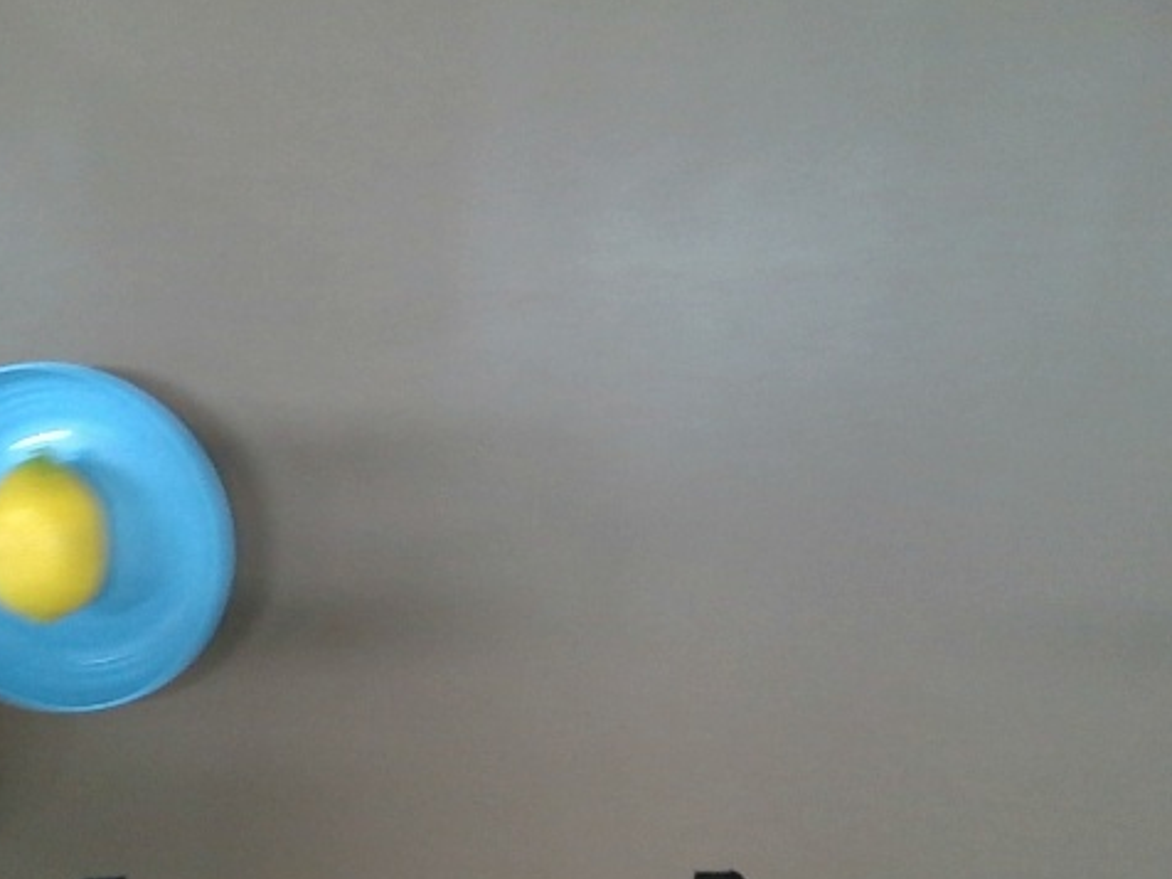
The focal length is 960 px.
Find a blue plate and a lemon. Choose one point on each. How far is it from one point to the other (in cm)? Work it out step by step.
Blue plate: at (97, 424), depth: about 53.5 cm
Lemon: at (43, 518), depth: about 49.7 cm
Difference across the image: about 5.5 cm
Depth difference = 53.5 - 49.7 = 3.8 cm
Straight-line distance = sqrt(difference across the image^2 + depth difference^2) = sqrt(5.5^2 + 3.8^2) = 6.7 cm
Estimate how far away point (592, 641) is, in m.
0.55
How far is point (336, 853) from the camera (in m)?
0.58
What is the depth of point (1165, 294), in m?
0.49
